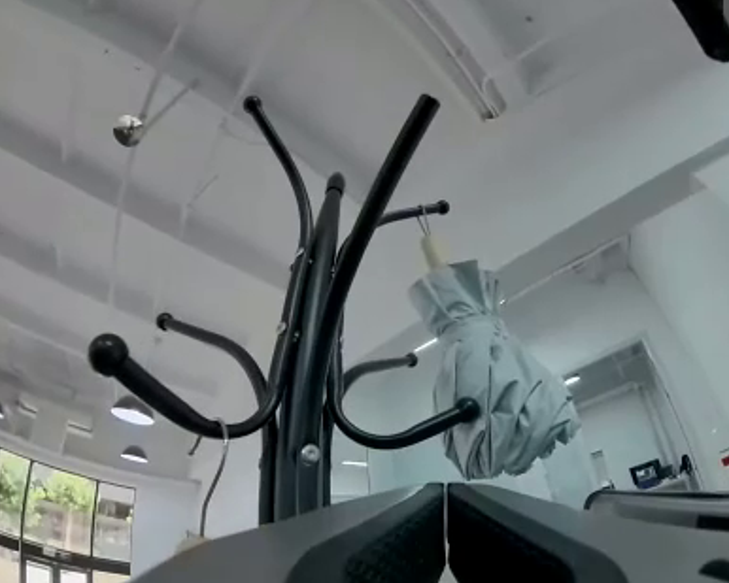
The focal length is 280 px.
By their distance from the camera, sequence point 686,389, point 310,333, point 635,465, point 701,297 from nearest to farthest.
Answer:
point 310,333 → point 701,297 → point 686,389 → point 635,465

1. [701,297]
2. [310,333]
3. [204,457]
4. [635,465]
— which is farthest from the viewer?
[204,457]

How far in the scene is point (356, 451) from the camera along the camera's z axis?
3.54 m

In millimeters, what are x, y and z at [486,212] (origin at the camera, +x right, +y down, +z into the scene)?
(603, -430, 1383)

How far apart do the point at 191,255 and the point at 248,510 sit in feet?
9.85

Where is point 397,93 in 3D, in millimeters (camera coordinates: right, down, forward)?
(161, -1412, 1895)

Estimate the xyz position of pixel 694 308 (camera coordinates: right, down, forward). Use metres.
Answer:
(2.098, -0.008, 1.086)

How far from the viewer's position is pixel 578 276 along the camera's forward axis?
267.9 cm

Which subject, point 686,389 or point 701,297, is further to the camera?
point 686,389

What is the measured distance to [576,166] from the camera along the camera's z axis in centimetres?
105.3

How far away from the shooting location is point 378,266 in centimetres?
201.8

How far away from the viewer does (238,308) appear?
3713mm

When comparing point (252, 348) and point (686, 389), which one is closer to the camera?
point (686, 389)

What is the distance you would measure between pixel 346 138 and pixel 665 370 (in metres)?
3.37

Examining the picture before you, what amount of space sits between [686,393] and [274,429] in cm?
298.4

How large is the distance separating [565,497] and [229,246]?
4185 mm

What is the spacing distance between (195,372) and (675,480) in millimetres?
8645

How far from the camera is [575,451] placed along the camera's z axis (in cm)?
187.6

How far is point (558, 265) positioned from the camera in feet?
3.62

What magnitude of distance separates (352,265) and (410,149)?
8.2cm

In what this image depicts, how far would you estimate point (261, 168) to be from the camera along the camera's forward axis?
2.47 m

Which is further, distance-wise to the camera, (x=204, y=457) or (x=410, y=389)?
(x=204, y=457)

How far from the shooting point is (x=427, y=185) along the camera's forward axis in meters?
2.00
